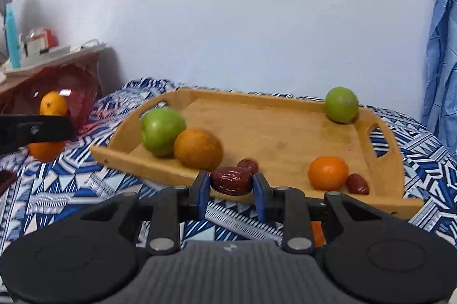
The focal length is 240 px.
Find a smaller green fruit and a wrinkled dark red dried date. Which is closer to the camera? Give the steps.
Smaller green fruit: at (341, 105), depth ~ 34.1 cm
Wrinkled dark red dried date: at (231, 179), depth ~ 13.5 cm
Depths: 13.5 < 34.1
Closer to the camera: wrinkled dark red dried date
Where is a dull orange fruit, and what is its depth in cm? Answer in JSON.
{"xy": [198, 149], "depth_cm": 22.4}
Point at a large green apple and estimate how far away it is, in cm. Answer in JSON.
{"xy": [162, 131], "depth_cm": 25.2}
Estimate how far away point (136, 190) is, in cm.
23.4
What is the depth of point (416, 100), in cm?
49.9
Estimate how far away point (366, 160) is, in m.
0.265
